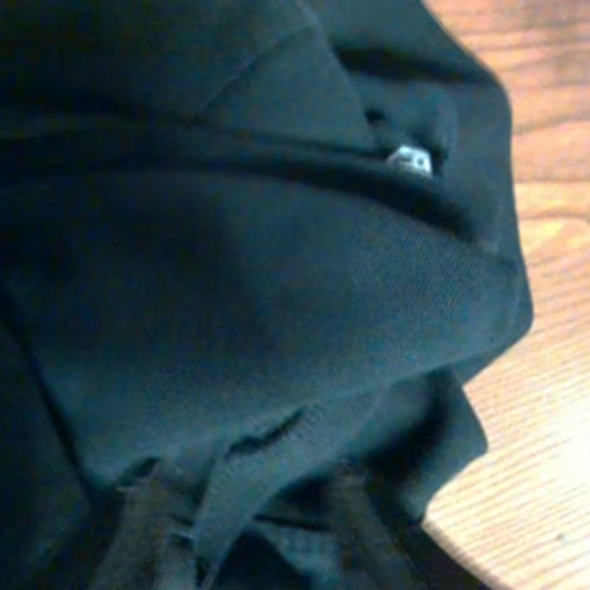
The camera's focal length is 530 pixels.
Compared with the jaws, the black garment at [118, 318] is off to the left.
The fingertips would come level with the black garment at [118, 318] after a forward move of 4 centimetres.
